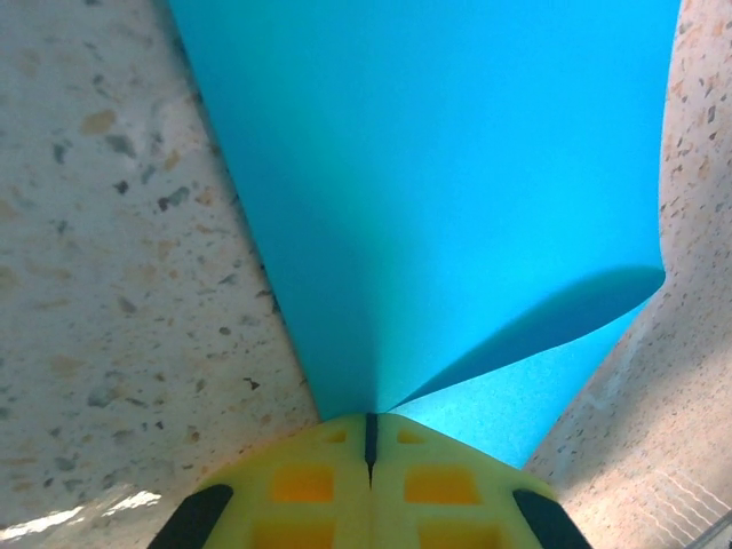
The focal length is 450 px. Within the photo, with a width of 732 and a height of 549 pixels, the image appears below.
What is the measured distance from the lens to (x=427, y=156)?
0.237ft

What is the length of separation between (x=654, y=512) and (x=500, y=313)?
0.939ft

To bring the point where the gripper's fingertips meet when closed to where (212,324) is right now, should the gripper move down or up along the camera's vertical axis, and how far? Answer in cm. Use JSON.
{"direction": "up", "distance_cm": 2.7}

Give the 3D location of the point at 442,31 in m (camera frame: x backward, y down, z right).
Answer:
(-0.064, -0.035, 0.011)

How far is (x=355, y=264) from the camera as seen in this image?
0.074 meters

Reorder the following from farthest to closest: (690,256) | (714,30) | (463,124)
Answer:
1. (690,256)
2. (714,30)
3. (463,124)

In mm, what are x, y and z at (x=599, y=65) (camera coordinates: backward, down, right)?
(-84, -40, 45)

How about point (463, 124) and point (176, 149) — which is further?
point (463, 124)

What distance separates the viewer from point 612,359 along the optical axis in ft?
0.483

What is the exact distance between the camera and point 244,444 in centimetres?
7.9

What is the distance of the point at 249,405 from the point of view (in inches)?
2.98

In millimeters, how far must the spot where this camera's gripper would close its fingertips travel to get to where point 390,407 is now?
7

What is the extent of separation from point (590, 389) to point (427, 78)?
4.94 inches

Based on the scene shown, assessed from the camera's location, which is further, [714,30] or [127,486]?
[714,30]

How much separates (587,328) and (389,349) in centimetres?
7.3

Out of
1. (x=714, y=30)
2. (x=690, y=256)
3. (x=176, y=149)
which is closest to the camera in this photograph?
(x=176, y=149)

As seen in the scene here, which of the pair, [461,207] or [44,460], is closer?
[44,460]

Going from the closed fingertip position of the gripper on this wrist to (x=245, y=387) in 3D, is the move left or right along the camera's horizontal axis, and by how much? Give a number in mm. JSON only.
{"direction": "left", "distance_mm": 21}

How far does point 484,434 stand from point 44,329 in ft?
0.343

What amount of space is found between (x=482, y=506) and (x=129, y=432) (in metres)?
0.052

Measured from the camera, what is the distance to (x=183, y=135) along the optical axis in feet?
0.174

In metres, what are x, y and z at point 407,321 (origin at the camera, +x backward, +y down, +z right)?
(-0.086, 0.009, 0.008)

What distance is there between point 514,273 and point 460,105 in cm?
4.2

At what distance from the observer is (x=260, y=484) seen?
64mm

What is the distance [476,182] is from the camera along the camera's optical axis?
0.080 meters

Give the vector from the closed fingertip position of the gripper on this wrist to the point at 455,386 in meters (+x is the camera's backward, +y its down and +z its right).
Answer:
(-0.011, -0.008, 0.020)

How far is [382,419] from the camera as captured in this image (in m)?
0.086
